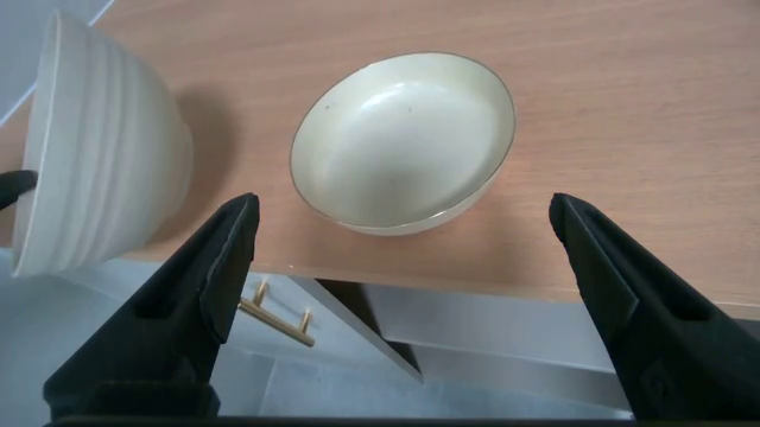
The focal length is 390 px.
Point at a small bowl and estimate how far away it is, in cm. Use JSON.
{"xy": [405, 135], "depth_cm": 28.8}
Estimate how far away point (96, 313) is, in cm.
58.6
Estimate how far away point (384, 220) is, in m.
0.251
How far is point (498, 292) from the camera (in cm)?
20.6
